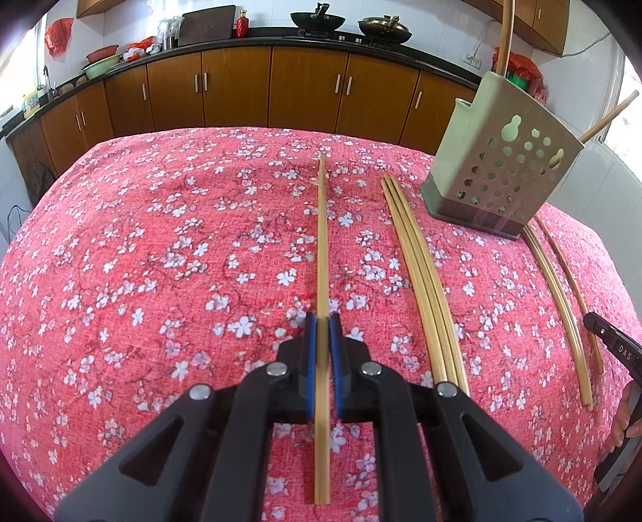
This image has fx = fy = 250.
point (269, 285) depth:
14 centimetres
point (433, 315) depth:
14 centimetres
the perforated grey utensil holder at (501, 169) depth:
16 centimetres
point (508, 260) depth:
19 centimetres
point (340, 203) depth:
20 centimetres
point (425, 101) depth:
105 centimetres
